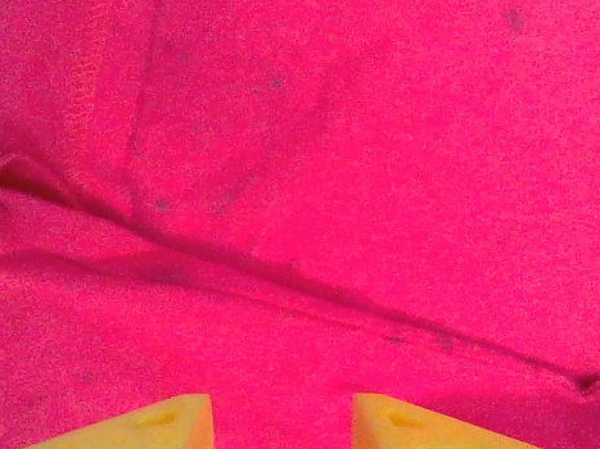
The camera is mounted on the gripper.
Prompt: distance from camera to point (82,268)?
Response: 152mm

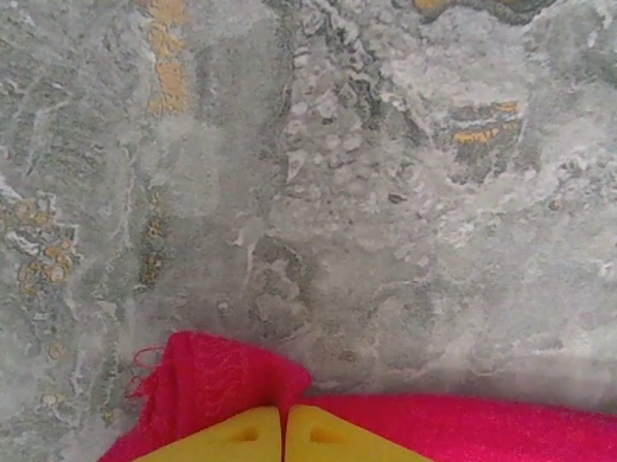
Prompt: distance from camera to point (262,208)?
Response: 89mm

